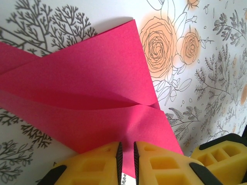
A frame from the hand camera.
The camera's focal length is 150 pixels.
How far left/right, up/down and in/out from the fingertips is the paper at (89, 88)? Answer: Left 0.7 in, then up 1.7 in, then back 0.2 in
